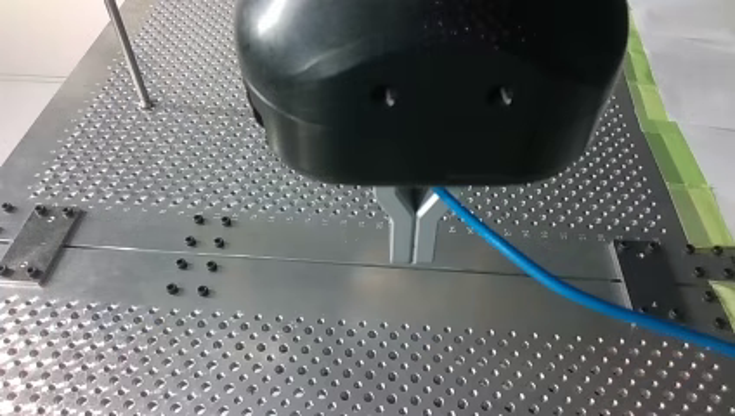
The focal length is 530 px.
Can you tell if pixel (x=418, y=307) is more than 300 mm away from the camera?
Yes.
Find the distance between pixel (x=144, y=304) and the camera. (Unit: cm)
50.7 cm.
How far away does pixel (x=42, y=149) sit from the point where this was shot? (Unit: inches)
25.3 in.
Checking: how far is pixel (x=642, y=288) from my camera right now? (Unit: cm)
52.6 cm.
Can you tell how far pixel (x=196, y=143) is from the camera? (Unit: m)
0.659 m.
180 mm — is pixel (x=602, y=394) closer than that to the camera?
No.
